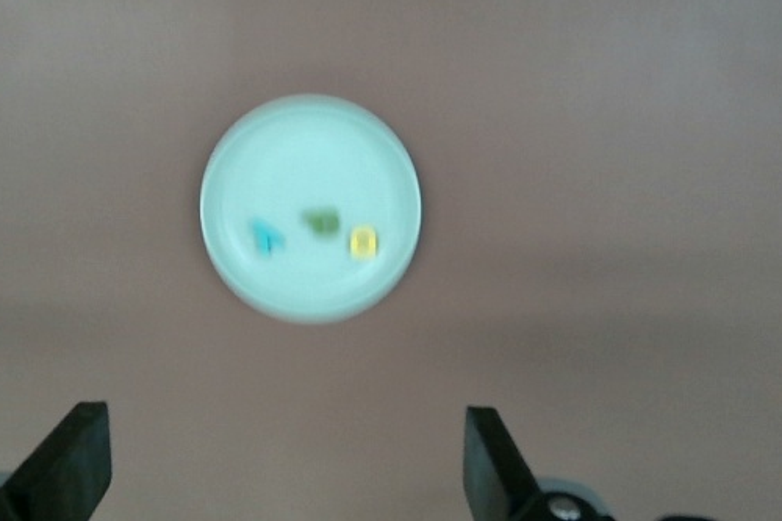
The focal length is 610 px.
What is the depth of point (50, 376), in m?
0.59
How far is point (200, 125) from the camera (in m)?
0.56
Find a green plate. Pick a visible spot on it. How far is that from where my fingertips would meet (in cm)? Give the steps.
Where the fingertips would meet: pixel (292, 420), depth ≈ 16.4 cm
Green plate: pixel (308, 196), depth ≈ 56.0 cm
Ahead = object depth - fingertip depth = 56.0 - 16.4 = 39.6 cm
Right of the fingertips ≈ -1.1 cm
Down from the fingertips ≈ -6.3 cm
Distance = sqrt(ahead^2 + right^2 + down^2) = sqrt(39.6^2 + (-1.1)^2 + (-6.3)^2) = 40.1 cm
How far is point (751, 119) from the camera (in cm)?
55.2
